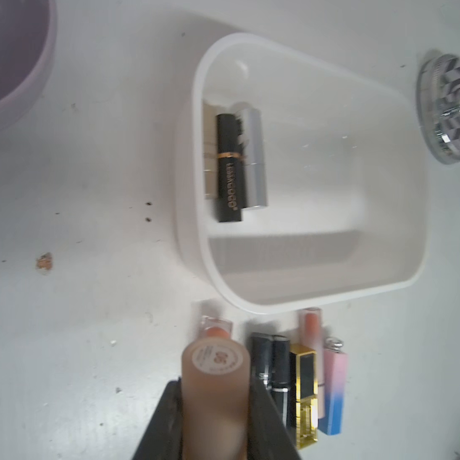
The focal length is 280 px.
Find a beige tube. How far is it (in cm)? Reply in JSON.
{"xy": [214, 357], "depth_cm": 8.5}
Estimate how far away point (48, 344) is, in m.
0.180
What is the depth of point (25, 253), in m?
0.177
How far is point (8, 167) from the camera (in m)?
0.175
